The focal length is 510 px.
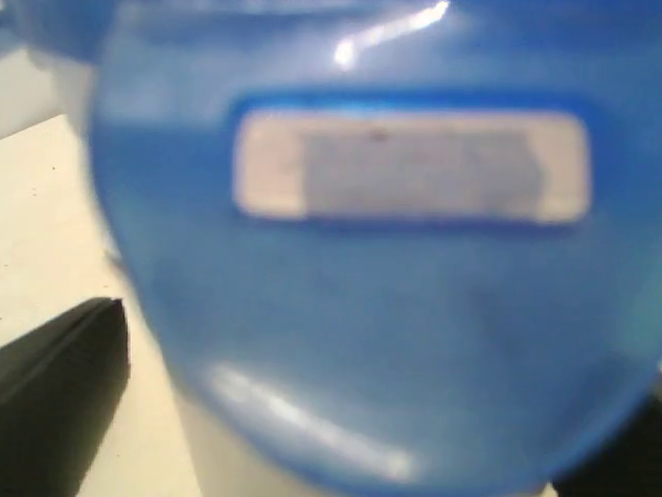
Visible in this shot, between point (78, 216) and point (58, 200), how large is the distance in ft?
0.105

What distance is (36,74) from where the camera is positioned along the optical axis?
47.2cm

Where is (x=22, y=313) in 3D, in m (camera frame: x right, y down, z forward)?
(-0.156, 0.033, 0.264)

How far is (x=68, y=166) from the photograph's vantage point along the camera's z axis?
404mm

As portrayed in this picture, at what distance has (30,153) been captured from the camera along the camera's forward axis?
0.427 meters

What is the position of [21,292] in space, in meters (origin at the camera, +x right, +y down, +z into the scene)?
(-0.165, 0.023, 0.278)

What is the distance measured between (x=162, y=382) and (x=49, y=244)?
0.146 meters

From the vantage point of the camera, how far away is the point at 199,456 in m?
0.196

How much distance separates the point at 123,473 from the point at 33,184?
0.886 ft

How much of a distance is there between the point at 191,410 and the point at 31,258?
6.30 inches

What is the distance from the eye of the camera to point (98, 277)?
11.26 inches

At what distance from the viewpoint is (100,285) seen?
0.281m

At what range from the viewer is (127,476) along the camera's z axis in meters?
0.191

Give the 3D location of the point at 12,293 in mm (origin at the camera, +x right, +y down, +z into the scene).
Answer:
(-170, 24, 277)

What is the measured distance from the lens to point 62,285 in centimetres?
28.2

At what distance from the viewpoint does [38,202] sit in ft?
1.174
